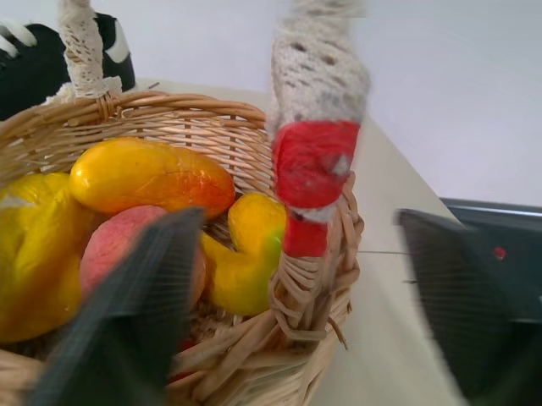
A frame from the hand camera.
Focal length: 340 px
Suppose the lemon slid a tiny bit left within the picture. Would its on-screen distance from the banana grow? Yes.
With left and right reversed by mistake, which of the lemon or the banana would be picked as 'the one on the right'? The lemon.
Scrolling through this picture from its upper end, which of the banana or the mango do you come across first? The mango.
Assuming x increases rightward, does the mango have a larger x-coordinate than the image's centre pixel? No.
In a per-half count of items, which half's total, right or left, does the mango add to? Left.
